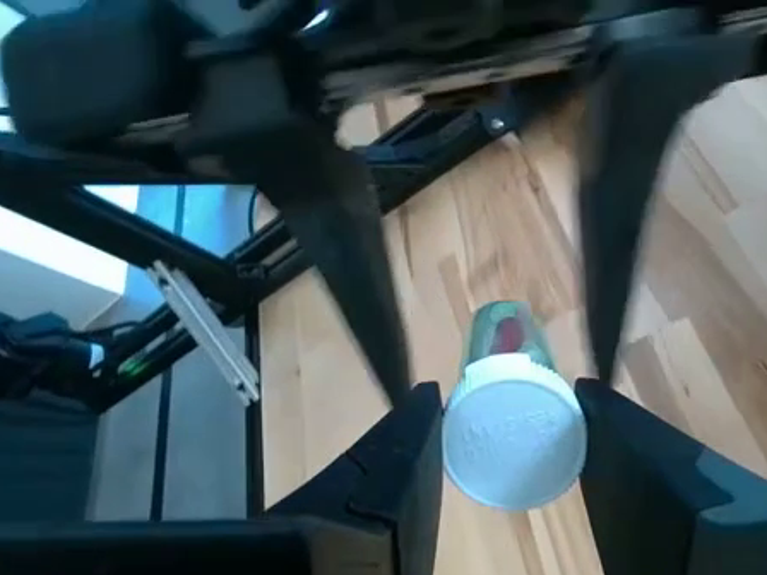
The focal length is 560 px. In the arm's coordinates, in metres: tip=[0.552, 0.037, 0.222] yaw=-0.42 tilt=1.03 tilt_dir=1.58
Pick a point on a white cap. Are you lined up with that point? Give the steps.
White cap: pixel (512, 440)
Going straight down, the gripper lands at: (513, 402)
Gap right in the picture ≈ 0.004 m
Gap up in the picture ≈ -0.010 m
Picture right, in the arm's axes = (cos(yaw), sin(yaw)) = (cos(-0.42), sin(-0.42)) = (0.913, -0.408)
Picture up, in the arm's axes = (-sin(yaw), cos(yaw)) = (0.408, 0.913)
Move = gap right × picture right + gap up × picture up = 0.004 × (0.913, -0.408) + (-0.010) × (0.408, 0.913) = (0.000, -0.011) m
Target = tip + move = (0.552, 0.037) + (0.000, -0.011) = (0.552, 0.026) m
Distance to move = √(0.000² + (-0.011)²) = 0.011 m
Lined up (within 0.02 m)? 0.011 < 0.02, so yes
